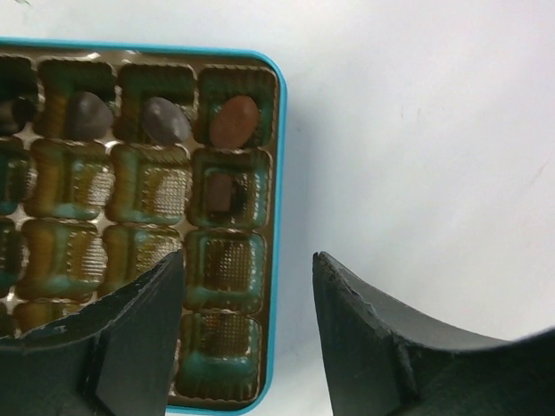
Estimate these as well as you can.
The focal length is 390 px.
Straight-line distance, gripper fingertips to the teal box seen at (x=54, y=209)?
13.7 centimetres
